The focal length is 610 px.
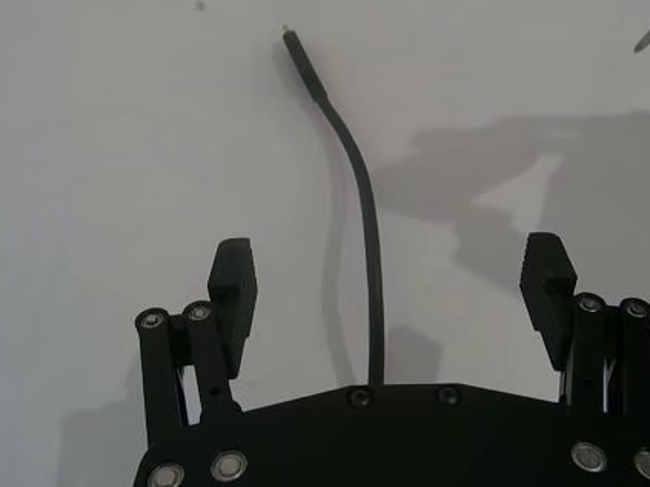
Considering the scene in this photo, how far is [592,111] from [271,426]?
0.214 metres

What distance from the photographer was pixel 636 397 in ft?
0.418

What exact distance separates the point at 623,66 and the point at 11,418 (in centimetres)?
28.6

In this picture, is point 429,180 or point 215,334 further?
point 429,180

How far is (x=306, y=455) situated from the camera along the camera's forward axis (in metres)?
0.107

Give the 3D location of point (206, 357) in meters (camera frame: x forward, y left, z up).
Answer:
(0.145, 0.027, -0.027)

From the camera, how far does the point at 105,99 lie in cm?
28.6

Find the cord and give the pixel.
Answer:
(355, 157)

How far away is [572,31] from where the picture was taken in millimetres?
282

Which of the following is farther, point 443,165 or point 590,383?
point 443,165

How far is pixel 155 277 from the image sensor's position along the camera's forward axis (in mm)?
239

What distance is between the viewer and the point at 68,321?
230 mm

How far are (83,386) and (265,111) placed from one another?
137mm

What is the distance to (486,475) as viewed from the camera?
0.331 feet

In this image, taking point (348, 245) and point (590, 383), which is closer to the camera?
point (590, 383)

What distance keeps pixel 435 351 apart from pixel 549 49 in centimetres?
16.0

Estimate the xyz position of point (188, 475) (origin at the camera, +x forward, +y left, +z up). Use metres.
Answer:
(0.105, 0.023, -0.039)

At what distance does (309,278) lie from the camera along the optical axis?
23.5 centimetres
